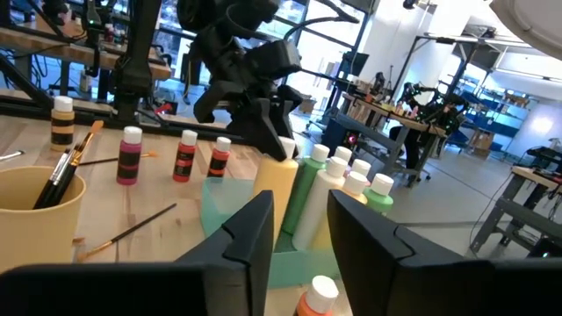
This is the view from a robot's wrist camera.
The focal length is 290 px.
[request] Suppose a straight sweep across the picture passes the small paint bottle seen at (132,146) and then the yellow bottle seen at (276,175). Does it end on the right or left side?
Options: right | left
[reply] right
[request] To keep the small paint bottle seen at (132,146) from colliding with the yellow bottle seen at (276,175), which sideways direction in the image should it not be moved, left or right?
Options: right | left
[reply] right
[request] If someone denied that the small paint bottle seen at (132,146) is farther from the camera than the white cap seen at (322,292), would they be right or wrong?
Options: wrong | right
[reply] wrong
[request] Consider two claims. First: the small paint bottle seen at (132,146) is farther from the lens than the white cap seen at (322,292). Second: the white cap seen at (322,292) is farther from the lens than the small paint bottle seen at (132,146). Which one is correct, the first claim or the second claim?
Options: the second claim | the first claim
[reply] the first claim
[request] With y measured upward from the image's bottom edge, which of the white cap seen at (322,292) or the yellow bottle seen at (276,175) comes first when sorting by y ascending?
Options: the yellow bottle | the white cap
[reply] the white cap
